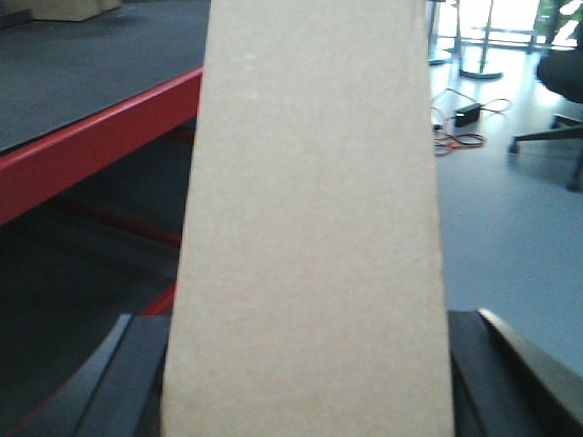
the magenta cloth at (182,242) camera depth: Not in the image.
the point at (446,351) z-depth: 0.08 m.
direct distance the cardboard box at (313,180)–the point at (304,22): 0.03 m.
